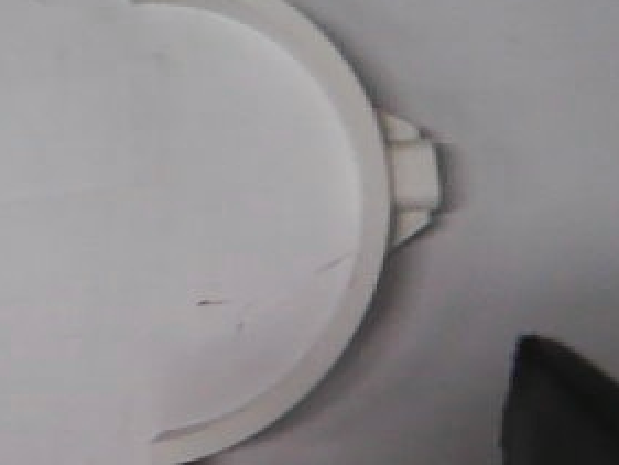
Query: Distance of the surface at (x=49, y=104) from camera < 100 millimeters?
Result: no
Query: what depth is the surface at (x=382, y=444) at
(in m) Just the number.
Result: 0.273
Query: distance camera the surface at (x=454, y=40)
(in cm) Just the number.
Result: 28.3
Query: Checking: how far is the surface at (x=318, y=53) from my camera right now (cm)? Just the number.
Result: 26.4
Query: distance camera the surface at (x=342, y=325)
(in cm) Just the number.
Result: 25.6
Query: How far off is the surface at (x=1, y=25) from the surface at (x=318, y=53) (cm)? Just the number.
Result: 8.7
